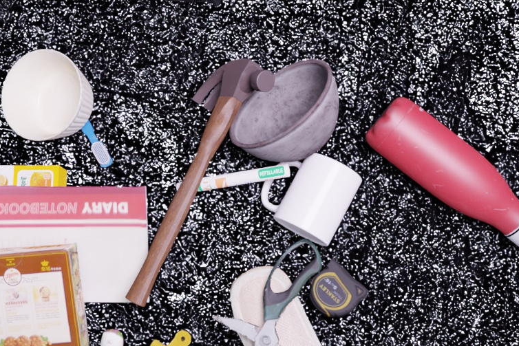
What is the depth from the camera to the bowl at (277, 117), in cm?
77.2
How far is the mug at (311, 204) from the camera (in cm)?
78.2
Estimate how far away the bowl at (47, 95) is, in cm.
81.0
